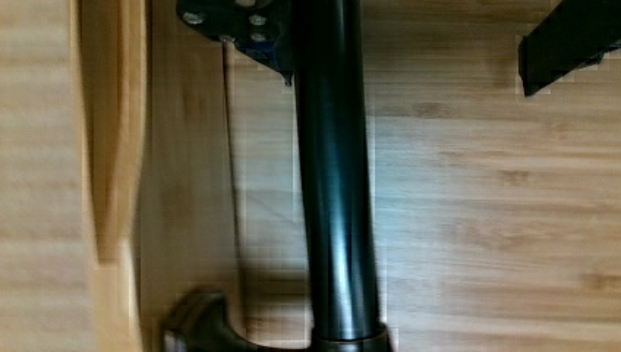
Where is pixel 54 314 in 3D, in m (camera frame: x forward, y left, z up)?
(0.218, 0.126, -0.069)

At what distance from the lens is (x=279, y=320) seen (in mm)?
212

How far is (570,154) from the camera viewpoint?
20.1 cm

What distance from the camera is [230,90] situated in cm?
21.3

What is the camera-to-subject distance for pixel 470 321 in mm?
205

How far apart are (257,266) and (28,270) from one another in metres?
0.111

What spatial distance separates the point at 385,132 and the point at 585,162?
0.289 ft

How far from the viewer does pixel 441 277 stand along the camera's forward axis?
0.206 meters

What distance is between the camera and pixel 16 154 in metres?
0.218

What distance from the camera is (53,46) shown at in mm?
216

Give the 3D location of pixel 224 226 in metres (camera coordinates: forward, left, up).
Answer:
(0.195, 0.040, -0.024)

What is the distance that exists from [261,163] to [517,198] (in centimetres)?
11.7

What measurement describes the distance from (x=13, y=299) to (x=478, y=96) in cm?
24.0

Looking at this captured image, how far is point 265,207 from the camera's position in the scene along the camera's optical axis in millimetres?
212

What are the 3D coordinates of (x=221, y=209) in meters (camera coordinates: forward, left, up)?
(0.193, 0.041, -0.016)

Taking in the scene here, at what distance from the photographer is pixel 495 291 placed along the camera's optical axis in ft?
0.668

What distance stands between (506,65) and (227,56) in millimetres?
127

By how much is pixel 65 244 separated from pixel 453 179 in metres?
0.186
